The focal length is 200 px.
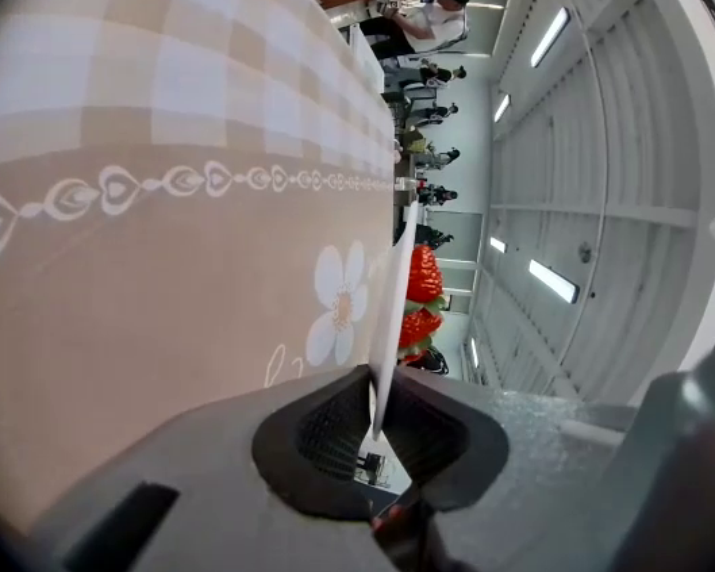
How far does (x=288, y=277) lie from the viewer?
0.16 m

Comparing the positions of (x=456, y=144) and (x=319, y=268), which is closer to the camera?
(x=319, y=268)

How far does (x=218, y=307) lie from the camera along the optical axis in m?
0.11

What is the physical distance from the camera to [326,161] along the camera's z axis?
0.608 ft

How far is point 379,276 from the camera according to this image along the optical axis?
0.41 meters

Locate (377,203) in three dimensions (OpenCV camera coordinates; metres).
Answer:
(0.036, -0.153, 0.356)

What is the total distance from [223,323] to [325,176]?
0.16 metres

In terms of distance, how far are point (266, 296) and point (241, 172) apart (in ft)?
0.28

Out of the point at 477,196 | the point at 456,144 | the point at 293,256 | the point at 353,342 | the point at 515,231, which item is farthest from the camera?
the point at 477,196

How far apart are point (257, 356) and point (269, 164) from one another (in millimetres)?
136

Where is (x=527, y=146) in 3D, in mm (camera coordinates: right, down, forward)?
(3143, -2548, 2519)

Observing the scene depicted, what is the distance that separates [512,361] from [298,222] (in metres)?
4.56

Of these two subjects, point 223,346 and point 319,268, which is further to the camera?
point 319,268

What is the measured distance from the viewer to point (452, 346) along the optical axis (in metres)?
5.38

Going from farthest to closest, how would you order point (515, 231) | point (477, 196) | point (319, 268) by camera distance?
1. point (477, 196)
2. point (515, 231)
3. point (319, 268)

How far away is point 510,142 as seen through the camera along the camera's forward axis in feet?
10.41

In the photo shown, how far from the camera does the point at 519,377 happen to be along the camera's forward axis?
2.87 m

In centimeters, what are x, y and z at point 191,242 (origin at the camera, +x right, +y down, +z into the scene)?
(-8.4, -2.0, 8.6)

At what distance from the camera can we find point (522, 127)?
100.19 inches

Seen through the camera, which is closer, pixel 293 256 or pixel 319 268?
pixel 293 256

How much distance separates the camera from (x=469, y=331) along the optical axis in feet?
17.08

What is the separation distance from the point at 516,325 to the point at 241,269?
4.46 m

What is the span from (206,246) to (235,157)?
55mm
